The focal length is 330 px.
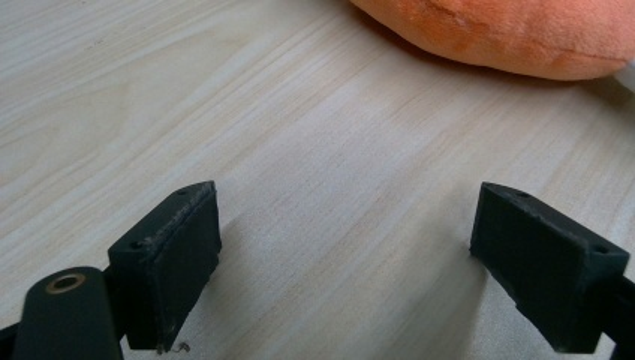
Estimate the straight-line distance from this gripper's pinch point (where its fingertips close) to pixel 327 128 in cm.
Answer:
3.1

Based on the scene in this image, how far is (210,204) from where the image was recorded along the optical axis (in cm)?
8.5

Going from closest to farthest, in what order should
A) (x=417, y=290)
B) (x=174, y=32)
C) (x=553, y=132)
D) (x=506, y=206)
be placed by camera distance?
(x=506, y=206) → (x=417, y=290) → (x=553, y=132) → (x=174, y=32)

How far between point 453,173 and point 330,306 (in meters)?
0.064

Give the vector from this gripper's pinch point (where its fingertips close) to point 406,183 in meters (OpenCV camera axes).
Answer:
(0.022, -0.006, 0.002)

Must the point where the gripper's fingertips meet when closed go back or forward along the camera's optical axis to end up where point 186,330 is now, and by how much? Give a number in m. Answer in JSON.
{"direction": "back", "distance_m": 0.019}

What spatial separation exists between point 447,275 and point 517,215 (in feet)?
0.113

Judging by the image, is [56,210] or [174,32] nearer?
[56,210]

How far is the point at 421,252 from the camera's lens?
10.5 centimetres

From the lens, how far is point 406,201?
113 millimetres

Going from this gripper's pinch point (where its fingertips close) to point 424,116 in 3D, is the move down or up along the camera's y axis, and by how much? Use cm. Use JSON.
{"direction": "up", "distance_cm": 3.3}

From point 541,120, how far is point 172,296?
0.143 m

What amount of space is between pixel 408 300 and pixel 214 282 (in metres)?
0.059

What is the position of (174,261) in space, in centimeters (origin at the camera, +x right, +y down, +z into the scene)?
(-2.9, 1.7, 6.7)

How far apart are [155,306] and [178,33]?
134 millimetres

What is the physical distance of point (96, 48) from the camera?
147 millimetres

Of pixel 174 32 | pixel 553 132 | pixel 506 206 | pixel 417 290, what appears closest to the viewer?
pixel 506 206

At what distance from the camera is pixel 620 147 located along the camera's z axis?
0.404 feet

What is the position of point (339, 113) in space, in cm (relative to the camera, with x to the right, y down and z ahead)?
(0.9, -2.7, 13.0)

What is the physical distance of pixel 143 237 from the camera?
0.206ft

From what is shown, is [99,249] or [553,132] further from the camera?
[553,132]

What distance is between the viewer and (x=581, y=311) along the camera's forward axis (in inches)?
2.43

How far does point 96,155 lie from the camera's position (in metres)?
0.121

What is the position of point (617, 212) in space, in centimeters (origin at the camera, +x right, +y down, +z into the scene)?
(10.3, 1.1, 11.1)

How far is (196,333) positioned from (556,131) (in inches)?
5.80

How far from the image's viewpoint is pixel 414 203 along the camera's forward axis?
0.112 meters
